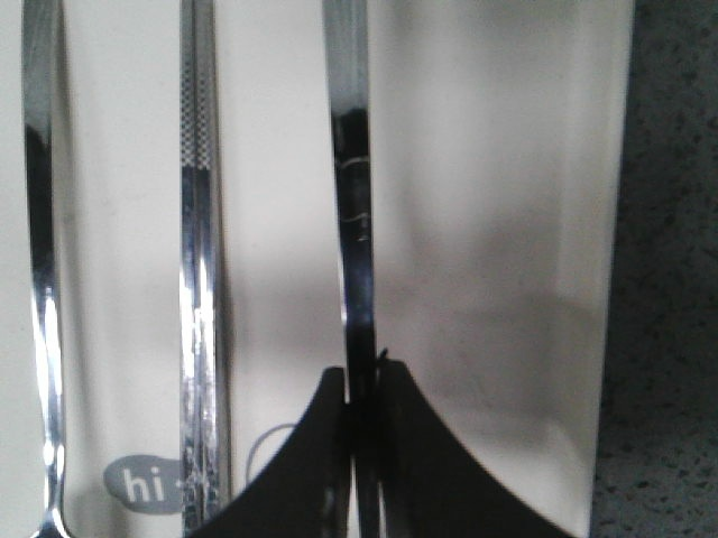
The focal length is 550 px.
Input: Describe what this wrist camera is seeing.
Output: The camera looks down at a white tray holding long, thin, shiny metal utensils. The dark gripper is at the bottom of the view, at one of the metal pieces. A dark grey speckled surface shows along the right side.
Input: Tell me how far into the scene the spot at pixel [356, 460] sits, measured from the camera.
Output: 0.11 m
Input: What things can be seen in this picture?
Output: A white tray, several long shiny metal utensils, a printed grey speech bubble, a dark gripper and a speckled dark grey surface.
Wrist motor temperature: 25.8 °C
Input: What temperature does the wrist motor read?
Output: The wrist motor reads 25.8 °C.
Input: distance from camera to the spot at pixel [664, 168]?
Output: 0.13 m
Input: Compute the depth of the spot at pixel [281, 212] in camera coordinates.
Output: 0.14 m
Input: Compare the point at [201, 223] with the point at [347, 168]: which one is closer to the camera?
Output: The point at [347, 168]
